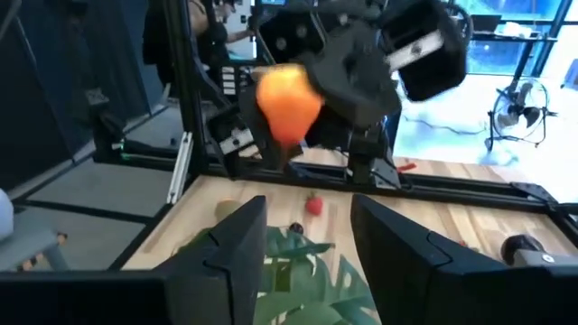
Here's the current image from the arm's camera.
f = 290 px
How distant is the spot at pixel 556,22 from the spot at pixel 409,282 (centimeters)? roughly 439.2 cm
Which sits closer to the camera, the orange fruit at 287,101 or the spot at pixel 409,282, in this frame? The spot at pixel 409,282, I think.
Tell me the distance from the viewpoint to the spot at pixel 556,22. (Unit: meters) That's 3.093 m.
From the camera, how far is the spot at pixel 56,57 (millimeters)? 2377 mm from the camera.
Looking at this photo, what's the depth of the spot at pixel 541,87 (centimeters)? The depth is 291.3 cm.
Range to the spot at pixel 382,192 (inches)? About 24.3 in from the camera.
